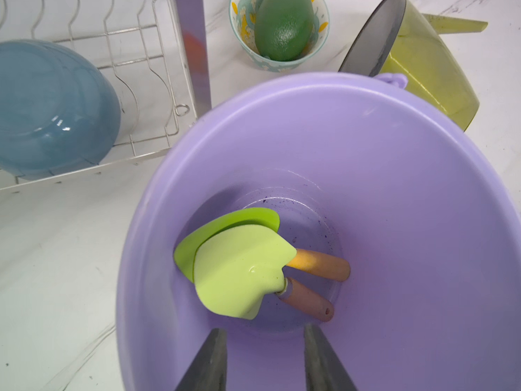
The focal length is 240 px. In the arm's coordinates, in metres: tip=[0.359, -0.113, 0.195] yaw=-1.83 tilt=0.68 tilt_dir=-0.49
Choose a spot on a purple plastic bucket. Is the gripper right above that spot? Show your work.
Purple plastic bucket: pixel (333, 149)
Spot straight below the gripper: (238, 297)
Gap right in the picture ≈ 0.066 m
Gap up in the picture ≈ 0.098 m
Picture right, in the arm's axes = (cos(yaw), sin(yaw)) = (cos(-1.83), sin(-1.83)) = (-0.256, -0.967)
Picture up, in the arm's axes = (-sin(yaw), cos(yaw)) = (0.967, -0.256)
Move = gap right × picture right + gap up × picture up = 0.066 × (-0.256, -0.967) + 0.098 × (0.967, -0.256) = (0.078, -0.089) m
Goal = tip + move = (0.359, -0.113) + (0.078, -0.089) = (0.437, -0.202) m
Distance to move = √(0.078² + (-0.089)²) = 0.118 m
Lined up (within 0.02 m)? 0.118 ≥ 0.02, so no
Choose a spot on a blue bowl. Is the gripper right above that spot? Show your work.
Blue bowl: pixel (38, 112)
Spot straight below the gripper: (238, 297)
Gap right in the picture ≈ -0.150 m
Gap up in the picture ≈ 0.127 m
Picture right, in the arm's axes = (cos(yaw), sin(yaw)) = (cos(-1.83), sin(-1.83)) = (-0.256, -0.967)
Picture up, in the arm's axes = (-sin(yaw), cos(yaw)) = (0.967, -0.256)
Move = gap right × picture right + gap up × picture up = -0.150 × (-0.256, -0.967) + 0.127 × (0.967, -0.256) = (0.161, 0.113) m
Goal = tip + move = (0.359, -0.113) + (0.161, 0.113) = (0.520, 0.000) m
Distance to move = √(0.161² + 0.113²) = 0.197 m
Lined up (within 0.02 m)? 0.197 ≥ 0.02, so no
